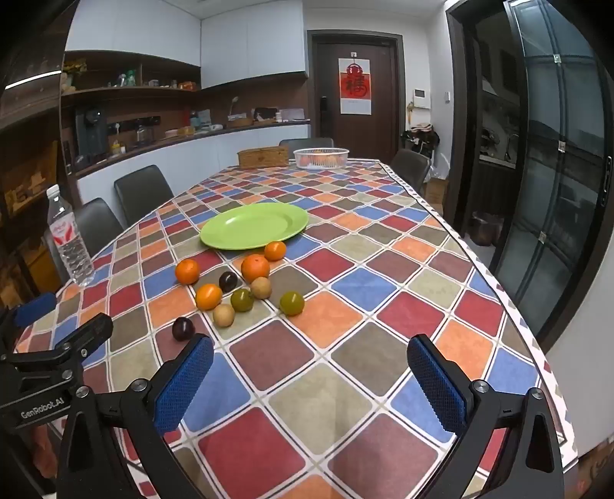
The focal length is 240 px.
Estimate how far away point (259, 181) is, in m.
0.849
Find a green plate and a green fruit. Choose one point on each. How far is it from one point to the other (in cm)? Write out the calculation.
Green plate: pixel (244, 227), depth ~ 47.3 cm
Green fruit: pixel (291, 304), depth ~ 26.3 cm
Gap in the image plane ~ 16.7 cm
Depth gap = 47.3 - 26.3 = 21.0 cm
Distance = sqrt(gap in the image plane**2 + depth gap**2) = sqrt(16.7**2 + 21.0**2) = 26.8 cm
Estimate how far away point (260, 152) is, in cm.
106.5
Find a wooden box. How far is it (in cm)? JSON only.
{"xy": [265, 156], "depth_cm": 107.5}
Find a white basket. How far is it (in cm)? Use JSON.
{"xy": [316, 158], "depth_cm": 95.3}
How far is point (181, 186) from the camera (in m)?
1.482
